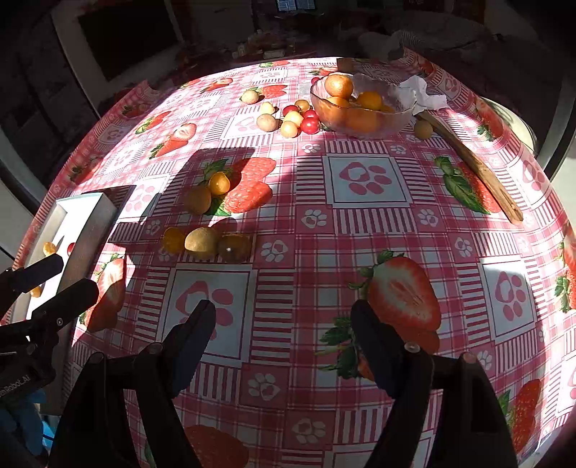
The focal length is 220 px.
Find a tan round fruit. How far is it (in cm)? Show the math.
Pixel: (201, 241)
Opposite edges: (198, 258), (204, 226)
Apparent size = sqrt((204 - 198)^2 + (258 - 226)^2) = 33 px
True size: about 2.3 cm
Distance from the camera = focal length * true size / apparent size = 220 * 2.3 / 33 = 15.3 cm
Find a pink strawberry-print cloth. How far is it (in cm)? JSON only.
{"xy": [346, 200], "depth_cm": 17.5}
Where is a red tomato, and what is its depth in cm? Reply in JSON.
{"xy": [310, 124], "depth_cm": 21.7}
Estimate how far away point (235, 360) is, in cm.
12.5
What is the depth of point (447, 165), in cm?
18.0
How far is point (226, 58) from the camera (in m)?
1.411
